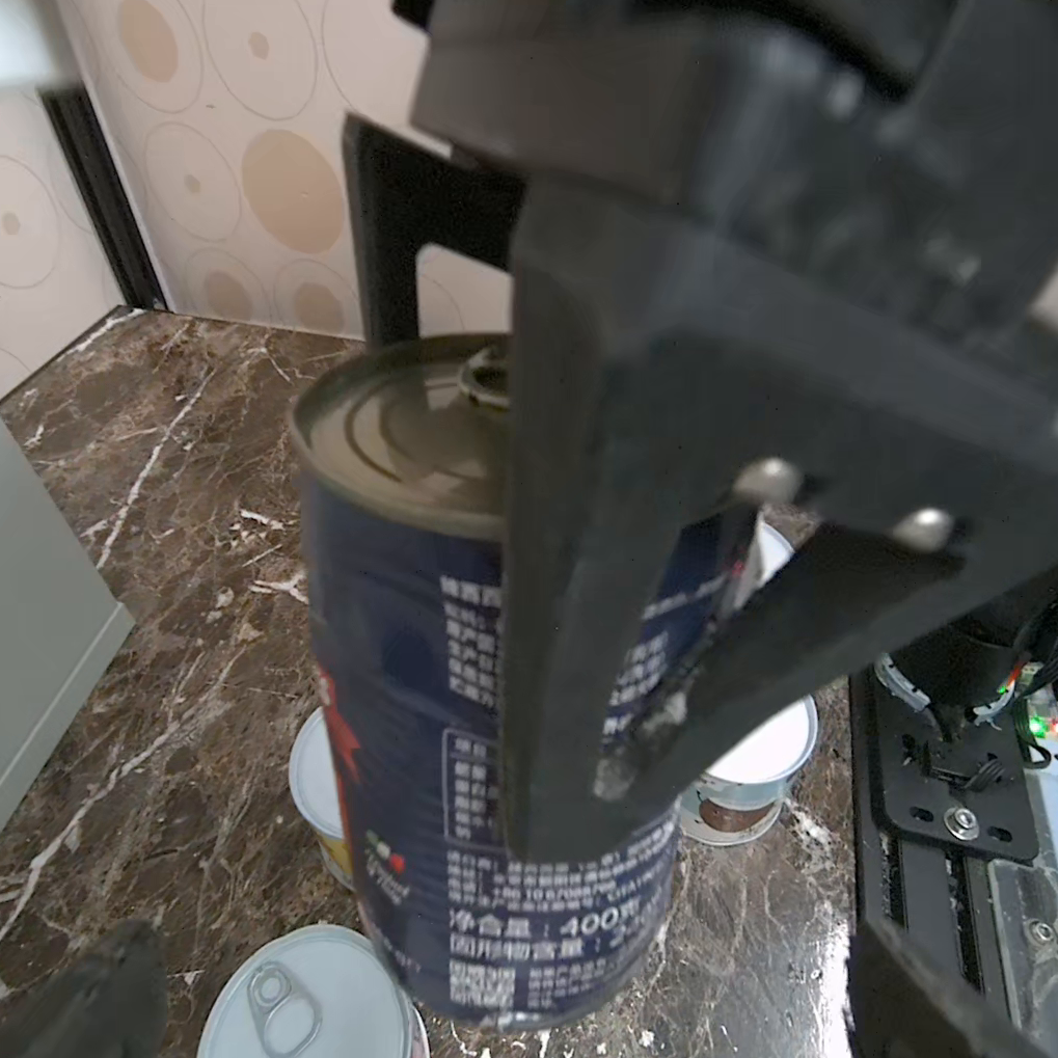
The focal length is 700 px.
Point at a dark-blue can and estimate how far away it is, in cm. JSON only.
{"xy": [467, 715], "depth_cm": 9.5}
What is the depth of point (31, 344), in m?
0.68
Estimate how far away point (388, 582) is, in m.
0.09
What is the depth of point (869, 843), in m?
0.35
